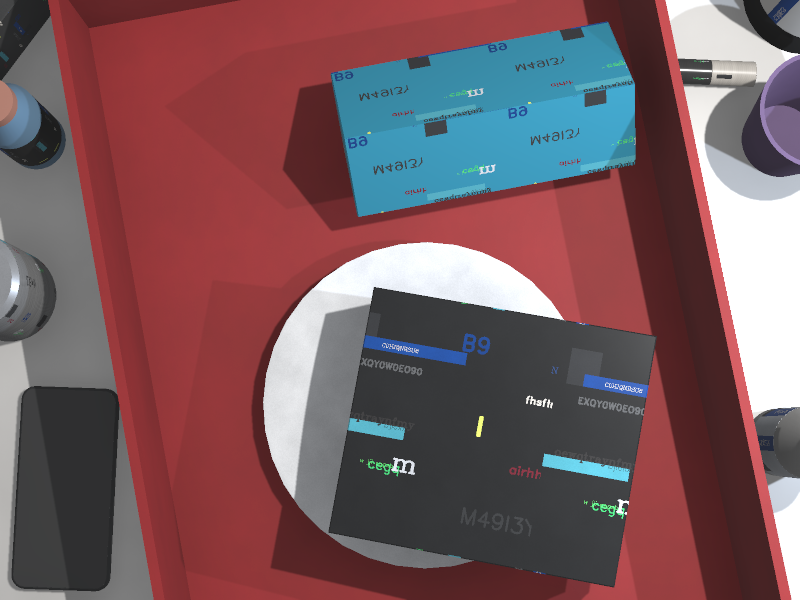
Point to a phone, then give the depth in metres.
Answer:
[65, 488], 1.103 metres

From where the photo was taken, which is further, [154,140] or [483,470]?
[154,140]

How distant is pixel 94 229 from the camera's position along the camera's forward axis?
100.6 centimetres

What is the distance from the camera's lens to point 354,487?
1.015 meters

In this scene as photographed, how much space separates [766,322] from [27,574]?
0.560m

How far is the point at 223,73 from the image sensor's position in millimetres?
1135

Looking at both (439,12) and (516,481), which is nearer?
(516,481)

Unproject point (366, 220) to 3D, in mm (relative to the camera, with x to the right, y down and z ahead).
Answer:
(-24, -58, 1127)

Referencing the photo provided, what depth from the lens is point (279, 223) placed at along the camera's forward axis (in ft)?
3.694

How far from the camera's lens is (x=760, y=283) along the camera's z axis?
3.704 ft

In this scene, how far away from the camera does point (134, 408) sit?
1.012 m

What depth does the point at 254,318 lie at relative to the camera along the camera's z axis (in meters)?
1.120

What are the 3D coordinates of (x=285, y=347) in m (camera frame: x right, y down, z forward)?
(-0.081, 0.034, 1.099)

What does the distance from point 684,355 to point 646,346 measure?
0.405 ft

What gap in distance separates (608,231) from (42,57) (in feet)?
1.423

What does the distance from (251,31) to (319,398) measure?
0.274 meters

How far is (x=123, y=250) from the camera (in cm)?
109.8
